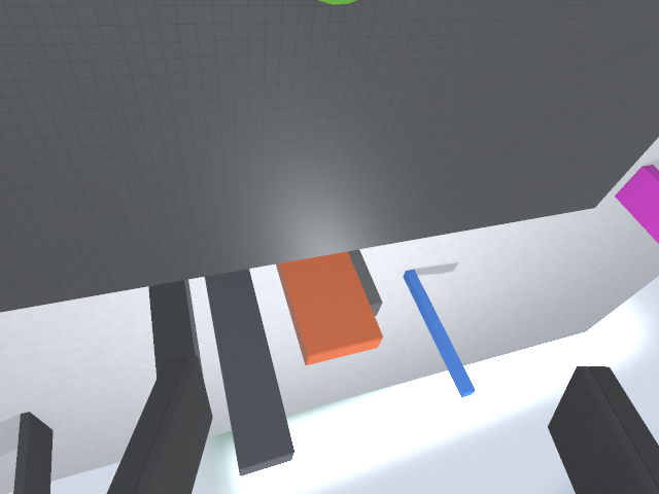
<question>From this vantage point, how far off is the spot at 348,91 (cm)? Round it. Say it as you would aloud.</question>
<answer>thirty-six centimetres</answer>
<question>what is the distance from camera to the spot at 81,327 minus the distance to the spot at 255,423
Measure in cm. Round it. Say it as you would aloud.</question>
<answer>seventy-eight centimetres</answer>
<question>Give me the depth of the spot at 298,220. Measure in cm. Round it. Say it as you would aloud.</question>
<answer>forty-eight centimetres</answer>
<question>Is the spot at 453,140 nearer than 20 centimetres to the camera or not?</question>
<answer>no</answer>
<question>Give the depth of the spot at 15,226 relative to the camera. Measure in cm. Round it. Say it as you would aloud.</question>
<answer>thirty-seven centimetres</answer>
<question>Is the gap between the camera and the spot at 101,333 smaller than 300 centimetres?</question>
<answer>yes</answer>
